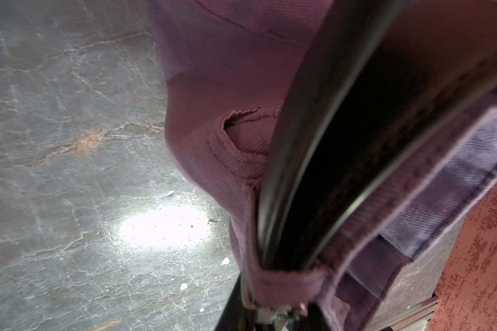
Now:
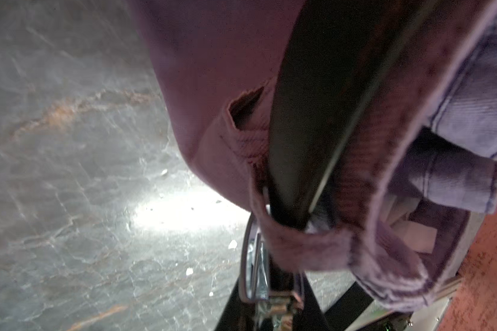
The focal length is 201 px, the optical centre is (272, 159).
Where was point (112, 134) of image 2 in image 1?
[129, 159]
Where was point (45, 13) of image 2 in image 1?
[88, 62]
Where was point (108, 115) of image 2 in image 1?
[127, 143]
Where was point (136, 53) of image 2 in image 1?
[157, 94]
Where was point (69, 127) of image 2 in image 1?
[93, 152]
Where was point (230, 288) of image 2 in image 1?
[221, 304]
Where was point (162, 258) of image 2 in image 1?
[160, 273]
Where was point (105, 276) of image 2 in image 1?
[105, 289]
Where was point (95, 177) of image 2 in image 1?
[109, 196]
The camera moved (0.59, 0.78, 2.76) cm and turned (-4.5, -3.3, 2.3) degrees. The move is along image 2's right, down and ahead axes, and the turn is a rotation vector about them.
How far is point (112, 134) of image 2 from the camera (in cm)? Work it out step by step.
Match in image 1: (129, 159)
Lens distortion: small
With the camera's turn undone = (129, 159) rotated by (4.5, 3.3, -2.3) degrees = (145, 149)
Parallax in x = 145 - 112 = 33 px
Pixels from centre = 145 - 272 = -127 px
Depth = (focal length × move right - pixels from centre × move ahead) / parallax = (201 × 0.59 - (-127) × 2.76) / 33 = (118.59 - (-350.52)) / 33 = 469.11 / 33 = 14.2 cm
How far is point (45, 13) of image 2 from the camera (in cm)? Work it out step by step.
Match in image 1: (88, 62)
Lens distortion: small, but non-square pixels can throw off triangulation
Depth by eye ≈ 11.0 cm
